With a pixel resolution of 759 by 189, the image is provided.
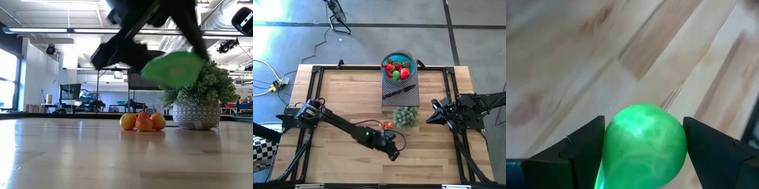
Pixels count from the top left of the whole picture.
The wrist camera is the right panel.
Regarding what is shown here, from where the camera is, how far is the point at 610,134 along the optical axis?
0.299 feet

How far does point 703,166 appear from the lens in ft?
0.265

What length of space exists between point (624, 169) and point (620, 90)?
109 mm

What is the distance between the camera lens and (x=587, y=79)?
0.556 feet

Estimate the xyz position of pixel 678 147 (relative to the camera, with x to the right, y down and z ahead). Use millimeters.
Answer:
(24, 28, 89)

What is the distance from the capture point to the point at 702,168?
0.269 feet

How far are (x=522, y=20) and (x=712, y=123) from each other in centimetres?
25.1

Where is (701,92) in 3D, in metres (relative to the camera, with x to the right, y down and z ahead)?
(0.093, -0.003, 0.233)

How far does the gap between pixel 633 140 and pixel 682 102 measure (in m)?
0.147

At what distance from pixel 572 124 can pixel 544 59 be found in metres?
0.066

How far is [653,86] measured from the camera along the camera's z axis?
20.2 cm

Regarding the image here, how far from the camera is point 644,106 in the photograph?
0.100 m

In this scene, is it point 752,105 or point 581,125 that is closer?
point 581,125

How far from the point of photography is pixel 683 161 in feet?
0.305

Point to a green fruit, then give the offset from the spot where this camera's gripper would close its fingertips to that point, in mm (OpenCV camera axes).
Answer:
[643, 144], offset (-1, 5, -26)

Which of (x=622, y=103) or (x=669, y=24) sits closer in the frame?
(x=622, y=103)

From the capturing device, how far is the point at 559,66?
160 mm

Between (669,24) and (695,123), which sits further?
(669,24)
